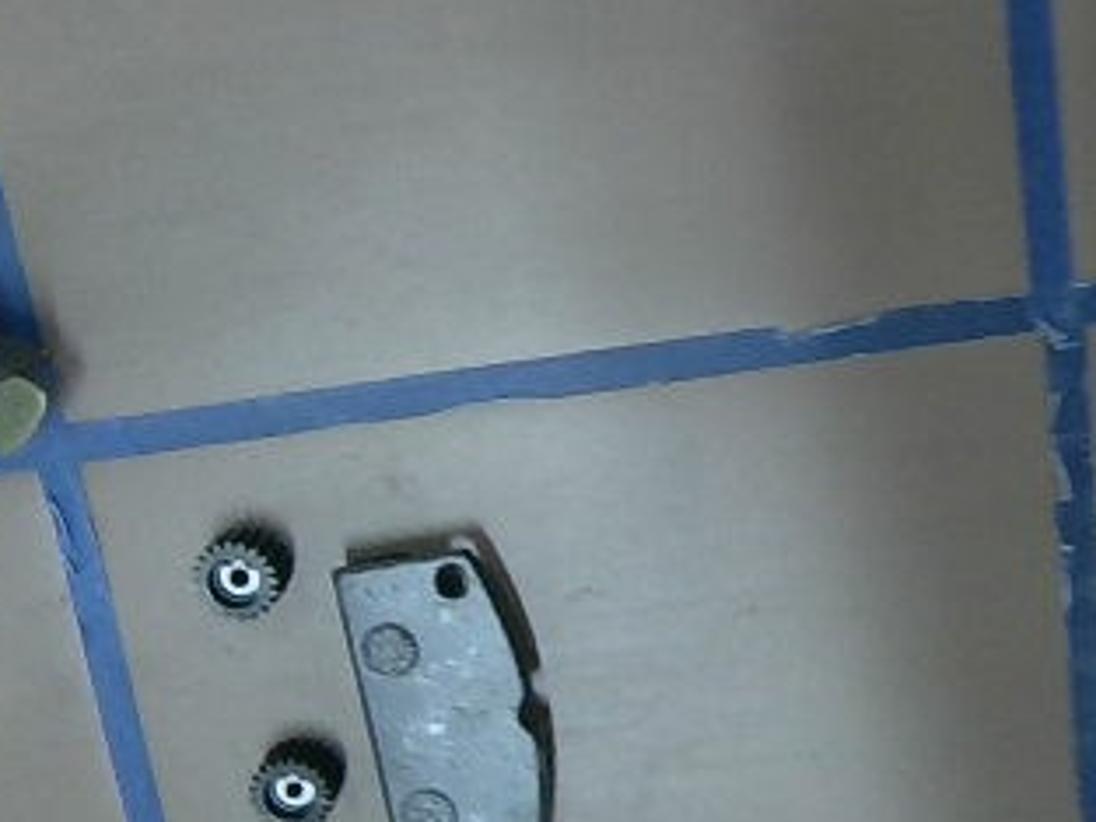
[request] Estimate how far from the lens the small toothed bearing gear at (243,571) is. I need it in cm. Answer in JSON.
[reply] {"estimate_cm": 39.0}
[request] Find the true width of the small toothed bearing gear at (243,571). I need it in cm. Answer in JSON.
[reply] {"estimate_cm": 2.4}
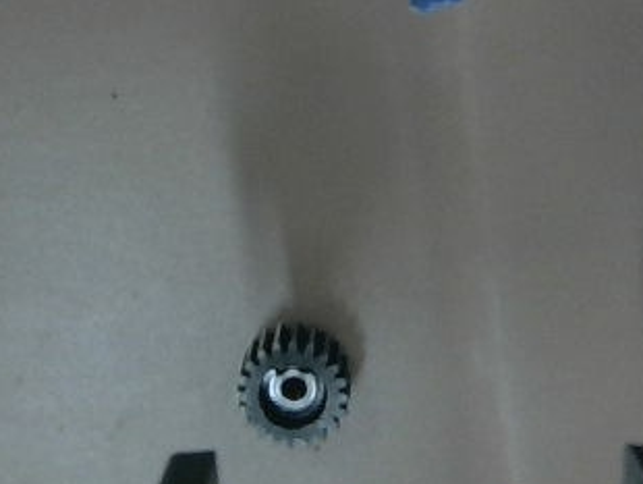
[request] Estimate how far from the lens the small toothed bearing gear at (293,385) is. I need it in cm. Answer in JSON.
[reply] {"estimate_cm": 18.8}
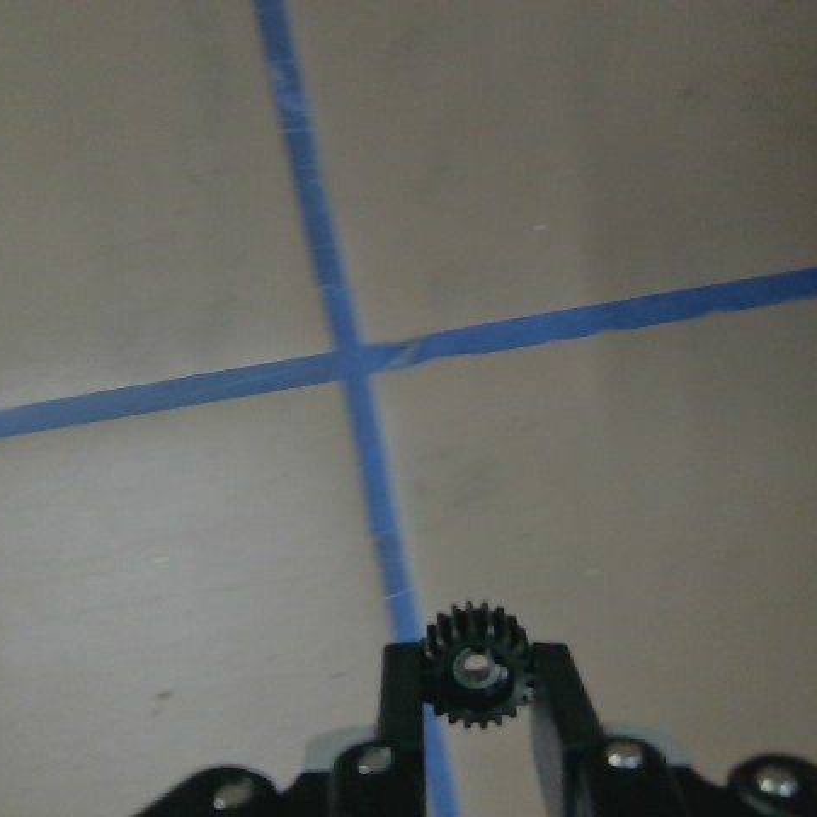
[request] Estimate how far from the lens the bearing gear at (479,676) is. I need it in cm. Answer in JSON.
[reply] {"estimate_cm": 14.2}
